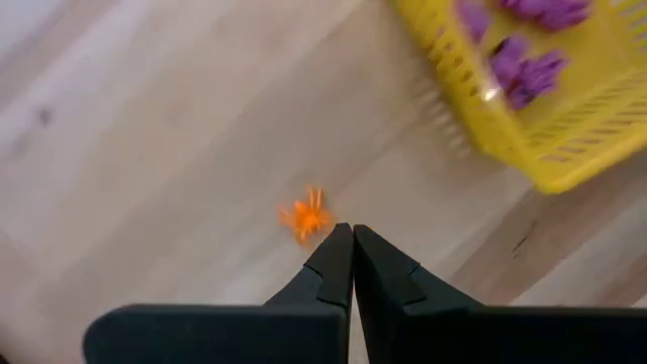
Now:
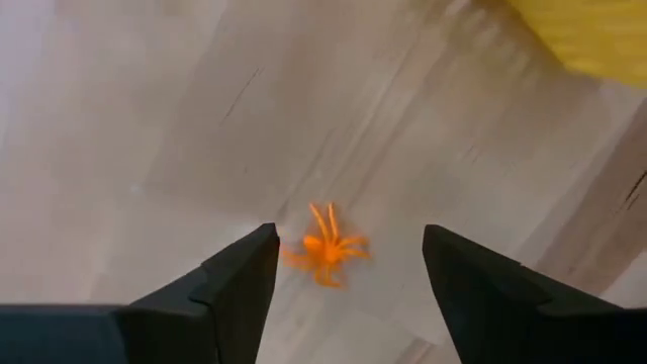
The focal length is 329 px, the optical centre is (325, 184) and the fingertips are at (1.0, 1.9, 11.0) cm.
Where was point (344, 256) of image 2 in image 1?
[319, 224]
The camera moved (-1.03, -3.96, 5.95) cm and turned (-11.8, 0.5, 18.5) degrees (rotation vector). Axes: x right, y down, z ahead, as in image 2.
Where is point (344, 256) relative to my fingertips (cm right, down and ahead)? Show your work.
Same point in image 1: (319, 224)
Lens distortion: small
With the camera's turn undone = (319, 224) rotated by (11.8, -0.5, -18.5) degrees = (318, 157)
Disparity in y = 157 - 256 = -99 px
Pixels from centre = 157 - 184 = -27 px
Depth = (focal length · move down - pixels from centre · move ahead) / disparity = (329 · (-3.96) - (-27) · 5.95) / (-99) = (-1302.84 - (-160.65)) / (-99) = -1142.19 / (-99) = 11.5 cm
Right of the camera = (x - centre x) · depth / focal length = (344 - 325) · 11.5 / 329 = 0.7 cm
Down from the camera = (y - centre y) · depth / focal length = (256 - 184) · 11.5 / 329 = 2.5 cm
From the fingertips = (right, down, depth) - fingertips = (0.7, 2.5, 11.5) - (1.0, 1.9, 11.0) = (-0.3, 0.6, 0.5) cm
Would closing now pinch that exact spot? yes
